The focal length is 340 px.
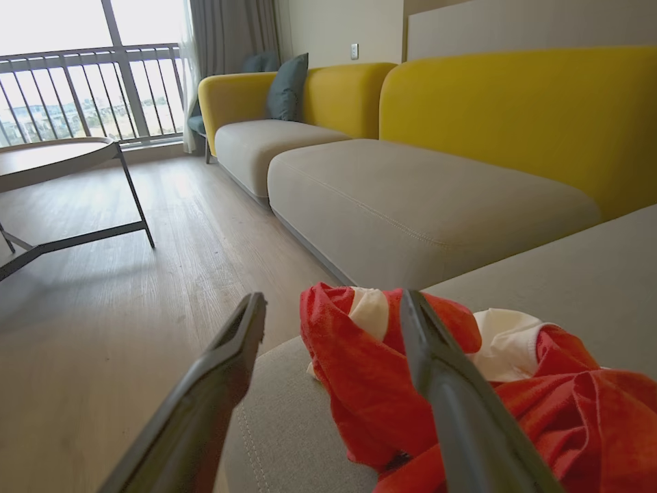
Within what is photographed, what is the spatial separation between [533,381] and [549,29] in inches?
52.69

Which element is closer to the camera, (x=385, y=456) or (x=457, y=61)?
(x=385, y=456)

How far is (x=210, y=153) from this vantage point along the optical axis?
2756mm

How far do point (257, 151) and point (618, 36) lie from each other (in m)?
1.318

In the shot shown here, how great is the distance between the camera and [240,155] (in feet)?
5.711

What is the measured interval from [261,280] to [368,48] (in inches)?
64.76

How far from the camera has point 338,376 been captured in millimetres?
202

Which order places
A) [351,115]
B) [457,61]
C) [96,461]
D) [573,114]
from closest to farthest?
[96,461] < [573,114] < [457,61] < [351,115]

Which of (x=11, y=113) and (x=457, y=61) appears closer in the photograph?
(x=457, y=61)

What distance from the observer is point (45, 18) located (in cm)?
254.9

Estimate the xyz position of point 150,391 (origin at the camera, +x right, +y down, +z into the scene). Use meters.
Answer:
(-0.411, 0.334, 0.773)

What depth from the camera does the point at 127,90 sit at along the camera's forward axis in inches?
116.25

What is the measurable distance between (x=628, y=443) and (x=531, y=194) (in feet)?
2.027

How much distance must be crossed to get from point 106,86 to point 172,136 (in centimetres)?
65.0

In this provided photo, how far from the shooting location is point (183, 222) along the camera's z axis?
5.399ft

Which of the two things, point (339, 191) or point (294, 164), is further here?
point (294, 164)

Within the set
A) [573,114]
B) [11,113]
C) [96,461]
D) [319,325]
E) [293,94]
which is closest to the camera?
[319,325]

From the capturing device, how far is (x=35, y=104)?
8.867 feet

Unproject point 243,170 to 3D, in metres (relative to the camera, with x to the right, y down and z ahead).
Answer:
(-0.434, -0.388, 1.717)

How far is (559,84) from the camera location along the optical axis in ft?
2.718

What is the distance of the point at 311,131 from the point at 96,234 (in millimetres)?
1032

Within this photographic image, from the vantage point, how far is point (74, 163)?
102.9 centimetres

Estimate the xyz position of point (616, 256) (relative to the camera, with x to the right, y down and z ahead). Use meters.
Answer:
(0.406, 0.014, 0.465)
